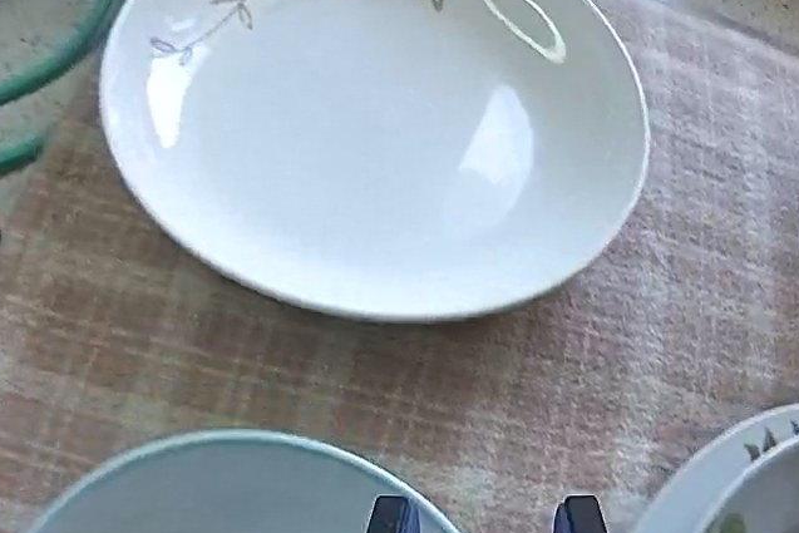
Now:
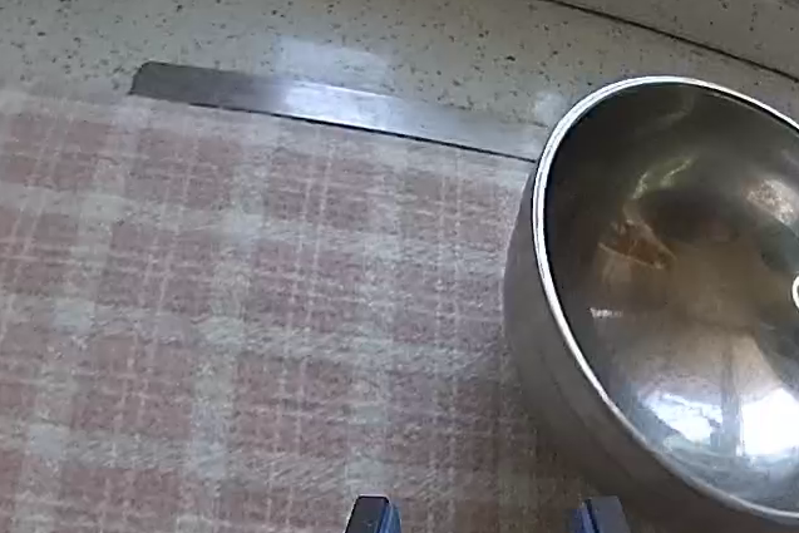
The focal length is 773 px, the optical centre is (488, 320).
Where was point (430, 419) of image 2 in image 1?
[794, 206]
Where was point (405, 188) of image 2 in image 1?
[755, 63]
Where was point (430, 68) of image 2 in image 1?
[735, 0]
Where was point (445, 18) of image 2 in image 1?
out of view
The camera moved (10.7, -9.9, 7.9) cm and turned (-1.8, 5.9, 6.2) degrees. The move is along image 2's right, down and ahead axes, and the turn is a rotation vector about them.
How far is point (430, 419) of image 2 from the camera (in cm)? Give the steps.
In image 1: (794, 206)
Lens distortion: too large to triangulate
Depth by eye ≈ 23.3 cm
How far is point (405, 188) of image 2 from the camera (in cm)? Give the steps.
In image 1: (755, 63)
Lens distortion: too large to triangulate
Depth by eye ≈ 26.8 cm
